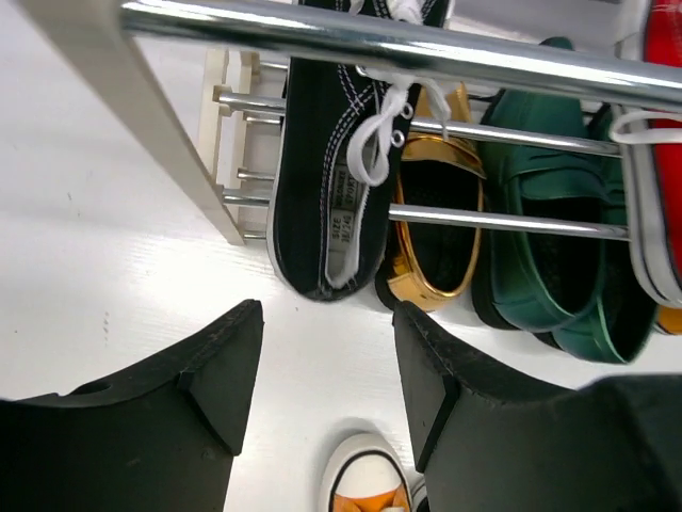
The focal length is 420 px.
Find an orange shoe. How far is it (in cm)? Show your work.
Pixel: (363, 480)
Endpoints: (325, 472), (402, 472)
Size in pixels = 402 − 325 = 77 px
Physical size ≈ 7.2 cm
Distance from the camera = focal length × physical size ÷ size in pixels = 420 × 7.2 ÷ 77 = 39.3 cm
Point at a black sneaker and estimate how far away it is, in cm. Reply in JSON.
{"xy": [327, 216], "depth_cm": 18.7}
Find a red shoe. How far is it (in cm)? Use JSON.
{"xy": [650, 136], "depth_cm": 25.2}
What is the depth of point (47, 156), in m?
0.401
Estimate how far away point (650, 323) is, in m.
0.376
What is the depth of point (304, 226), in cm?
19.3
